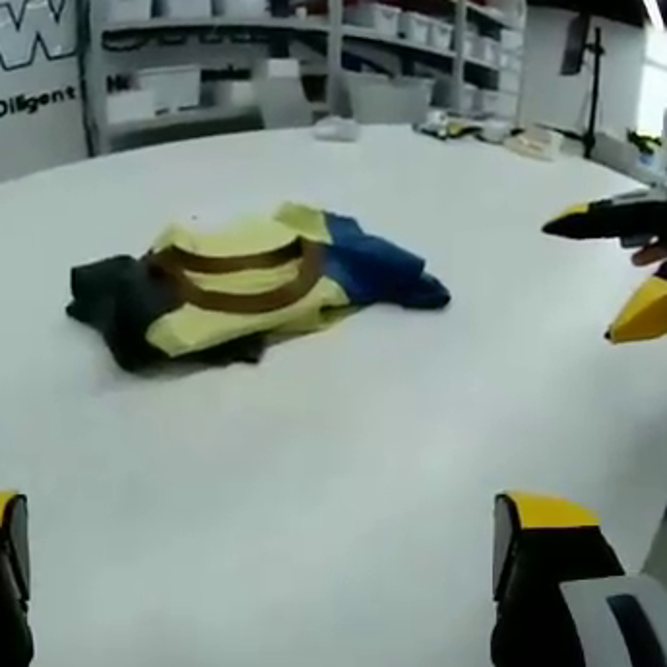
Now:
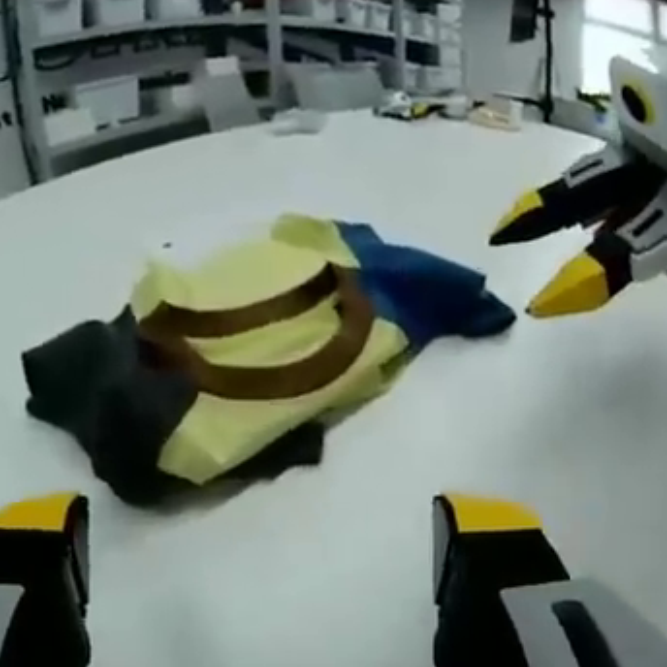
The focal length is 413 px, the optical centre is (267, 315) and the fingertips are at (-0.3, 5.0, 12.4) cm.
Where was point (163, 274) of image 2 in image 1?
[180, 230]
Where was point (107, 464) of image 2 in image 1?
[113, 338]
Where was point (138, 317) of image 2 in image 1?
[154, 252]
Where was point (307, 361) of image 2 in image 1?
[263, 294]
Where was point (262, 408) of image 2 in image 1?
[225, 318]
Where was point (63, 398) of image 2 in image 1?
[94, 299]
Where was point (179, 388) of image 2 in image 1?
[172, 298]
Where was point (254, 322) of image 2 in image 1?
[235, 268]
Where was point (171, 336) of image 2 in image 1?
[174, 267]
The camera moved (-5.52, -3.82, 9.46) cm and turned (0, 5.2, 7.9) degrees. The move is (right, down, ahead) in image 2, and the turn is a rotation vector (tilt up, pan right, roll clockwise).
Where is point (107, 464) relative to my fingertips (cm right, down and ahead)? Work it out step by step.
Match in image 1: (113, 338)
Lens distortion: too large to triangulate
Estimated depth ≈ 16.8 cm
Right of the camera ≈ -7.2 cm
Down from the camera ≈ 6.7 cm
From the fingertips = (right, down, depth) - fingertips = (-7.2, 6.7, 16.8) - (-0.3, 5.0, 12.4) = (-6.9, 1.7, 4.4) cm
Would closing now pinch that exact spot? no
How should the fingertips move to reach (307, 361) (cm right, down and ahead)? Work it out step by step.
Match in image 1: (263, 294)
Lens distortion: small
Without the rotation = (263, 294) rotated by (0, -5.2, -7.9) degrees = (223, 297)
Parallax in x = 223 - 307 = -84 px
Pixels from centre = 223 - 267 = -44 px
Depth = (focal length × move right - pixels from centre × move ahead) / parallax = (413 × (-5.52) - (-44) × 9.46) / (-84) = (-2279.76 - (-416.24)) / (-84) = -1863.52 / (-84) = 22.2 cm
Right of the camera = (x - centre x) × depth / focal length = (307 - 267) × 22.2 / 413 = 2.2 cm
Down from the camera = (y - centre y) × depth / focal length = (361 - 315) × 22.2 / 413 = 2.5 cm
From the fingertips = (right, down, depth) - fingertips = (2.2, 2.5, 22.2) - (-0.3, 5.0, 12.4) = (2.5, -2.5, 9.8) cm
Would closing now pinch that exact spot? no
